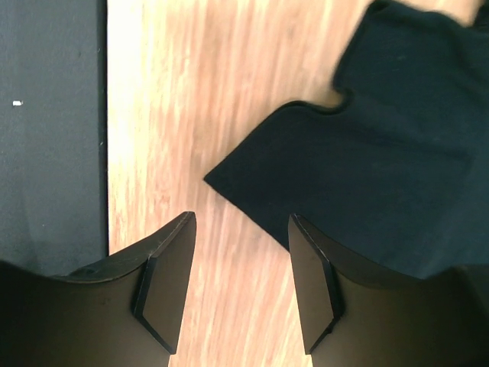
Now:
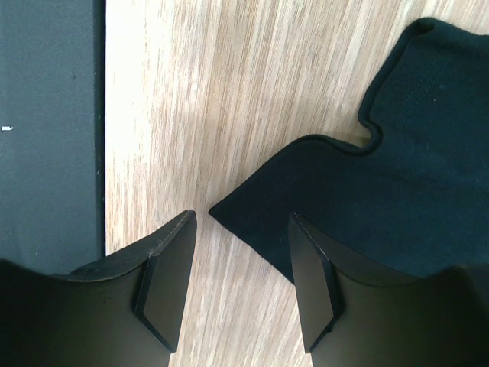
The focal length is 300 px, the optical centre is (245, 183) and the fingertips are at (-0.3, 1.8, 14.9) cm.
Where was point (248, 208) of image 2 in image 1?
[240, 173]
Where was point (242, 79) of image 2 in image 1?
[229, 55]
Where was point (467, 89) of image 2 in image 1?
[422, 60]
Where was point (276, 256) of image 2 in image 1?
[267, 220]
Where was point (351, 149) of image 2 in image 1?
[327, 111]
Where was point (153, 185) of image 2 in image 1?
[152, 155]
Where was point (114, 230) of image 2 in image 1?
[117, 199]
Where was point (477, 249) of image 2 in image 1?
[443, 206]
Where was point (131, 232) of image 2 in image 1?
[132, 201]
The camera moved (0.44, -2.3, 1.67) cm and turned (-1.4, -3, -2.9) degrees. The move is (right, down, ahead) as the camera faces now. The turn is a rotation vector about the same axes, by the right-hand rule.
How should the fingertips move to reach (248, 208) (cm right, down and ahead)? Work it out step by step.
Match in image 1: (240, 173)
Lens distortion: small
Corrected for the turn = (240, 173) rotated by (1.4, 3, 2.9) degrees = (256, 166)
Disparity in y = 166 - 208 = -42 px
Pixels from centre = 166 - 183 = -17 px
Depth = (focal length * move down - pixels from centre * move ahead) / disparity = (300 * (-2.3) - (-17) * 1.67) / (-42) = (-690 - (-28.39)) / (-42) = -661.61 / (-42) = 15.8 cm
Right of the camera = (x - centre x) * depth / focal length = (248 - 245) * 15.8 / 300 = 0.2 cm
Down from the camera = (y - centre y) * depth / focal length = (208 - 183) * 15.8 / 300 = 1.3 cm
From the fingertips = (right, down, depth) - fingertips = (0.2, 1.3, 15.8) - (-0.3, 1.8, 14.9) = (0.5, -0.5, 0.9) cm
Would closing now pinch that exact spot? maybe
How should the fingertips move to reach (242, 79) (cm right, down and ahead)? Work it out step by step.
Match in image 1: (229, 55)
Lens distortion: small
Corrected for the turn = (229, 55) rotated by (1.4, 3, 2.9) degrees = (251, 46)
Disparity in y = 46 - 79 = -33 px
Pixels from centre = 46 - 183 = -137 px
Depth = (focal length * move down - pixels from centre * move ahead) / disparity = (300 * (-2.3) - (-137) * 1.67) / (-33) = (-690 - (-228.79)) / (-33) = -461.21 / (-33) = 14.0 cm
Right of the camera = (x - centre x) * depth / focal length = (242 - 245) * 14.0 / 300 = -0.1 cm
Down from the camera = (y - centre y) * depth / focal length = (79 - 183) * 14.0 / 300 = -4.9 cm
From the fingertips = (right, down, depth) - fingertips = (-0.1, -4.9, 14.0) - (-0.3, 1.8, 14.9) = (0.2, -6.7, -0.9) cm
Would closing now pinch that exact spot? no
